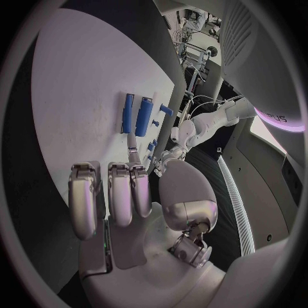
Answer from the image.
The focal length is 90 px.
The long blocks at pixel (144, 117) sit 6.2in from the camera.
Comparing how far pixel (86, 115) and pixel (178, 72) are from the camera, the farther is pixel (178, 72).
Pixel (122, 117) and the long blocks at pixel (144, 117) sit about 1.7in from each other.
